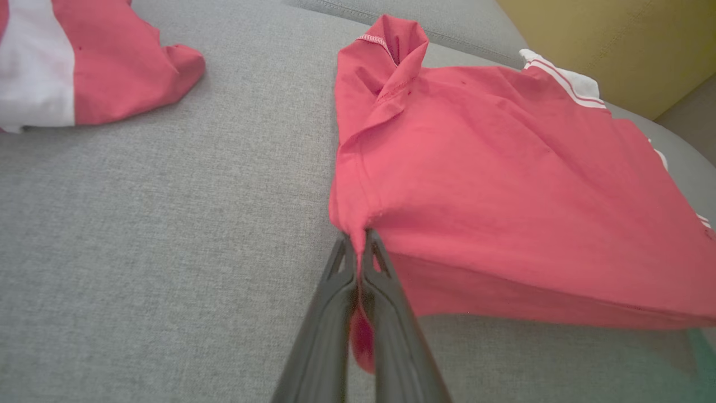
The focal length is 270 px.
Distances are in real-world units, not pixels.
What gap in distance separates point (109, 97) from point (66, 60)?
4.1 centimetres

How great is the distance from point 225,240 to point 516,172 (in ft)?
0.72

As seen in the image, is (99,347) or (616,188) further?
(616,188)

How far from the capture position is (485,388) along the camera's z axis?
0.16m

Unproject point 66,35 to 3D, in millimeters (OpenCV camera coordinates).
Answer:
(-197, -120, 170)

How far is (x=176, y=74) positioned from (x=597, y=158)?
1.269 ft

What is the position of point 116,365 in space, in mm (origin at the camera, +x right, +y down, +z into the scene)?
(-113, 71, 122)

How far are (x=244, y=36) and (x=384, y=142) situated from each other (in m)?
0.19

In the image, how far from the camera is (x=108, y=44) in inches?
6.72

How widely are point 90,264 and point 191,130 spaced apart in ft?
0.33

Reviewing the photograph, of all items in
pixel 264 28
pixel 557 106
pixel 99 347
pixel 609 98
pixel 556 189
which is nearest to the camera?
pixel 99 347

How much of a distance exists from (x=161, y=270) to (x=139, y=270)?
11 mm

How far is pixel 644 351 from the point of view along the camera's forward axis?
7.66 inches

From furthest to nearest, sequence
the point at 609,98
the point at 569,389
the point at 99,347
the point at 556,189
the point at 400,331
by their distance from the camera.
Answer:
the point at 609,98 > the point at 556,189 > the point at 569,389 > the point at 99,347 > the point at 400,331

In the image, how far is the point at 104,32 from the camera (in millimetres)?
169

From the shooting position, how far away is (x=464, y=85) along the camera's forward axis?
0.27 meters

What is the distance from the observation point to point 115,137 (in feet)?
0.56

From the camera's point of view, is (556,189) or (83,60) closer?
(83,60)

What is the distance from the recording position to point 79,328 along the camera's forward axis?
0.404ft

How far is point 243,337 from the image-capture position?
13.9 centimetres

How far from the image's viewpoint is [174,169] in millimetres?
168

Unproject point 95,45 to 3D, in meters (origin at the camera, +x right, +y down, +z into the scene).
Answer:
(-0.175, -0.112, 0.171)

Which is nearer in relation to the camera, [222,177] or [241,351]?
[241,351]
